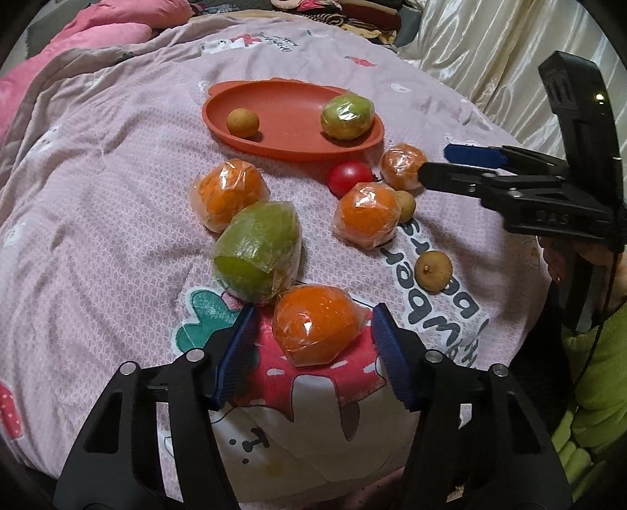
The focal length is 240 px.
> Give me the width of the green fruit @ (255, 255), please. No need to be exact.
0.04 m
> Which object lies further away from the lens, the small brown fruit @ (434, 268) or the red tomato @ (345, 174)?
The red tomato
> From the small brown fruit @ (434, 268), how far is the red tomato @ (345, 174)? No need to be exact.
0.09 m
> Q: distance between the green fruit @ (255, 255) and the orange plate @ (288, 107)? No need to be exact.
0.18 m
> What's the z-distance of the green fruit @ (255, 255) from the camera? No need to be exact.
0.10 m
